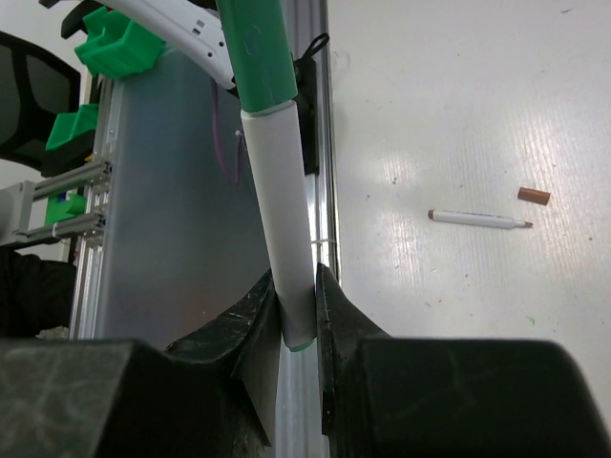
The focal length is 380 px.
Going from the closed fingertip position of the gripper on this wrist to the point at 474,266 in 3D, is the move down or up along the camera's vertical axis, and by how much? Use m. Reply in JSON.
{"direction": "down", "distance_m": 0.027}

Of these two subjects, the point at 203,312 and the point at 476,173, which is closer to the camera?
the point at 476,173

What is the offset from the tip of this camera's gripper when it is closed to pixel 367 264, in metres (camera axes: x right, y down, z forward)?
(0.076, 0.031, 0.341)

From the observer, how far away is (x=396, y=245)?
47.7 cm

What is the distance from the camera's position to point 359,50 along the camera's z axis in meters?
0.578

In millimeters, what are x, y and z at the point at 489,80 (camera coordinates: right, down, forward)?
(223, -185, 471)

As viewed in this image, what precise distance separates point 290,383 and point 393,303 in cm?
17.6

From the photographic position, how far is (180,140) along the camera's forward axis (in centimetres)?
72.4

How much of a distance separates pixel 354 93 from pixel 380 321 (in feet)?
1.089

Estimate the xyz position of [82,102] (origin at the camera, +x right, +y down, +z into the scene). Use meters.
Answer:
(-0.850, -0.460, 1.372)

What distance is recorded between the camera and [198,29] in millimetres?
421

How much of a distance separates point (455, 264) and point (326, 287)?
361 millimetres

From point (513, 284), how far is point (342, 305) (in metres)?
0.372

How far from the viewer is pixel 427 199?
472mm

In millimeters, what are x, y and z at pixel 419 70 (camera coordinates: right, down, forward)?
(149, -219, 521)

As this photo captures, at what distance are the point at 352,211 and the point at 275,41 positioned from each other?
44.0 cm

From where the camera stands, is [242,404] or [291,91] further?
[291,91]

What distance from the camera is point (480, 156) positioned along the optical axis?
45.4 centimetres

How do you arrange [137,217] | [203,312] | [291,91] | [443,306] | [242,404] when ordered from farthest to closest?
[137,217] → [203,312] → [443,306] → [291,91] → [242,404]

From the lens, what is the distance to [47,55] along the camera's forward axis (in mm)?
1313

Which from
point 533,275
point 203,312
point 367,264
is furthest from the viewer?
point 203,312

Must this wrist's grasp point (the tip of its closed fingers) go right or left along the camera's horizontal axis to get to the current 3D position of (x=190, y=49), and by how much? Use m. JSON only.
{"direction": "left", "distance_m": 0.135}

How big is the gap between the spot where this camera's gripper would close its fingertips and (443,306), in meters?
0.333

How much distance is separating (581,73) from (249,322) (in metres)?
0.502

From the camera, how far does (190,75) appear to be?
0.755 metres

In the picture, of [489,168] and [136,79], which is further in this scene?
[136,79]

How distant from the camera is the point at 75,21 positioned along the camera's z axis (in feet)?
3.907
